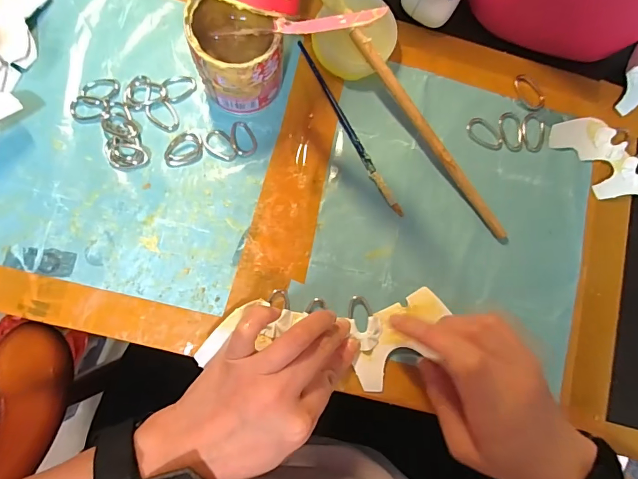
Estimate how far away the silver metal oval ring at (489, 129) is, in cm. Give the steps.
Edges: (468, 121), (501, 148)
Physical size parallel to the image plane ≈ 3.7 cm
Size in the image = sqrt((501 - 468)^2 + (148 - 121)^2) = 43 px
Focal length ≈ 400 px
Depth = focal length * physical size / size in the image = 400 * 3.7 / 43 = 34.4 cm
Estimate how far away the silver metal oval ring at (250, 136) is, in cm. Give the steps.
Edges: (243, 122), (243, 157)
Physical size parallel to the image plane ≈ 2.8 cm
Size in the image = 157 - 122 = 35 px
Depth = focal length * physical size / size in the image = 400 * 2.8 / 35 = 32.0 cm
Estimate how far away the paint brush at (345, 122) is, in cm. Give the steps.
Edges: (299, 46), (399, 216)
Physical size parallel to the image plane ≈ 16.3 cm
Size in the image = sqrt((399 - 299)^2 + (216 - 46)^2) = 197 px
Depth = focal length * physical size / size in the image = 400 * 16.3 / 197 = 33.1 cm
